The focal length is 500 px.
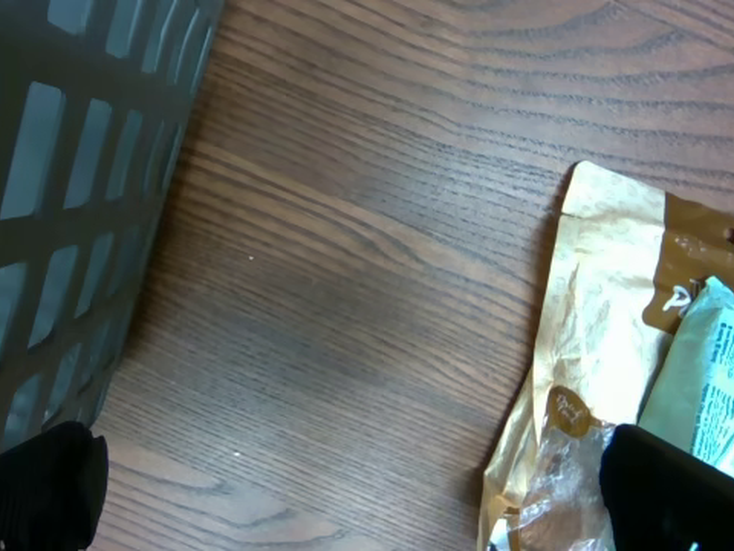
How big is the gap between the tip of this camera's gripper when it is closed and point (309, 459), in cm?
17.8

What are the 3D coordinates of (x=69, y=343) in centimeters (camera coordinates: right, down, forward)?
(-10.1, 2.3, 16.1)

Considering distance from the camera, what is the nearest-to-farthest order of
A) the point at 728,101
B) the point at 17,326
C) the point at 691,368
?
the point at 17,326 < the point at 691,368 < the point at 728,101

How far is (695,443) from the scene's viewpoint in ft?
0.65

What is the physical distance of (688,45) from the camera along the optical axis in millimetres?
225

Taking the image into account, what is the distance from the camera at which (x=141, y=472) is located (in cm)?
26.1

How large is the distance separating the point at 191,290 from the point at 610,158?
20.8cm

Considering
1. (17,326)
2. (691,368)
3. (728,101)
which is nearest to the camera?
(17,326)

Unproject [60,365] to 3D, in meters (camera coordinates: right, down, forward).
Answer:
(-0.103, 0.030, 0.159)

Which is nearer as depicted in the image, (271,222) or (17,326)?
(17,326)

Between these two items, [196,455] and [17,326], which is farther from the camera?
[196,455]

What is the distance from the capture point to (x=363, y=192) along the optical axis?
0.23 m

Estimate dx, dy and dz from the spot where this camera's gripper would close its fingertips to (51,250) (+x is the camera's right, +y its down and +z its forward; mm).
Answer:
(-79, -41, 34)

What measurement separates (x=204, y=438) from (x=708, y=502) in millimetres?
236

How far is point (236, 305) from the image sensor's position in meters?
0.24

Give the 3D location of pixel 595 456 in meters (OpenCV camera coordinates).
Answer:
(0.103, 0.082, 0.230)

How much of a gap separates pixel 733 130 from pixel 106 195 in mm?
264

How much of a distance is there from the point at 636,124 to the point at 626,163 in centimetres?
1.7

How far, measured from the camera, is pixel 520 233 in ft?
0.79

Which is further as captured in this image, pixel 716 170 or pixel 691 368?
pixel 716 170

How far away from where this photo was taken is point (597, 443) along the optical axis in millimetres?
227

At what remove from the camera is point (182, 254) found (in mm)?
239

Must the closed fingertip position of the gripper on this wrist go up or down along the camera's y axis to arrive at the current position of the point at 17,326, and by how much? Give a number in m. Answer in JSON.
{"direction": "up", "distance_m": 0.021}

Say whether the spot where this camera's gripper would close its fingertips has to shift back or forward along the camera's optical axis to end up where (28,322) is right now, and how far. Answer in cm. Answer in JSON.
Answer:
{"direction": "forward", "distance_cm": 3.3}

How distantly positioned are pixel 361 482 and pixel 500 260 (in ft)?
0.45

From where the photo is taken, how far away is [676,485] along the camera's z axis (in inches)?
3.00

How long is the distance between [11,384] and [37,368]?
13 mm
